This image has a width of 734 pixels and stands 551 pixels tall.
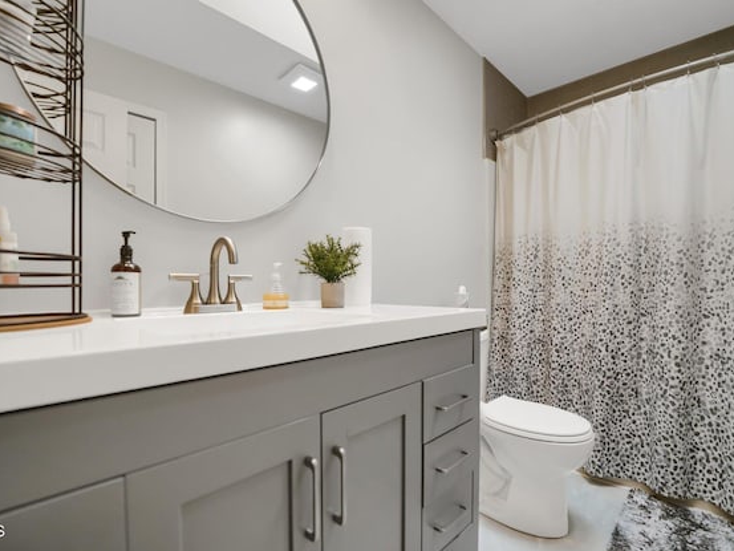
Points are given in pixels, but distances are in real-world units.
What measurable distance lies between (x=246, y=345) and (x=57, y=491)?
0.84 ft

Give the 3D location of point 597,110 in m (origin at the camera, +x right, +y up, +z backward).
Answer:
(1.20, 0.86, -2.07)

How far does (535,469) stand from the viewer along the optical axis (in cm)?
153

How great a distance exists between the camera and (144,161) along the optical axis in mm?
976

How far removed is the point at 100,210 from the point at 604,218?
2.18 meters

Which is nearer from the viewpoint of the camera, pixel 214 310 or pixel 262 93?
pixel 214 310

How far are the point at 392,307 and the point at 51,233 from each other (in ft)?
3.13

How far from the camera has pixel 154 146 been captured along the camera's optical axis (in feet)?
3.28

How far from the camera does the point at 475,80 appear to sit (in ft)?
7.54

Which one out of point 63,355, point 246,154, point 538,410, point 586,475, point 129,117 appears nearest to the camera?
point 63,355

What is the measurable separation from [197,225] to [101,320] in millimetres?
390

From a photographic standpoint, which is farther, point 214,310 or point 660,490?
point 660,490

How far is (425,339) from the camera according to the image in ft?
3.10

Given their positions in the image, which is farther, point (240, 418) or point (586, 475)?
point (586, 475)

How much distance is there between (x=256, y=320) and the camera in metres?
1.00

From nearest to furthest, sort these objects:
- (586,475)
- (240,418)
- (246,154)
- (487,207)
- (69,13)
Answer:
(240,418) → (69,13) → (246,154) → (586,475) → (487,207)

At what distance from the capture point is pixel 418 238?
1.87 meters

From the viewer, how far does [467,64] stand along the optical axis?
2225 mm

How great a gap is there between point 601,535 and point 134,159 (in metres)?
2.12

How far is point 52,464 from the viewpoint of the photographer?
1.33 ft

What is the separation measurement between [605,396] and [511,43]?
1955mm

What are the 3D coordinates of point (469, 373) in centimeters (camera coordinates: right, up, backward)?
(28, -27, -110)

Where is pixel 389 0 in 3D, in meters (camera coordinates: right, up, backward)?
(0.10, 1.20, -1.69)
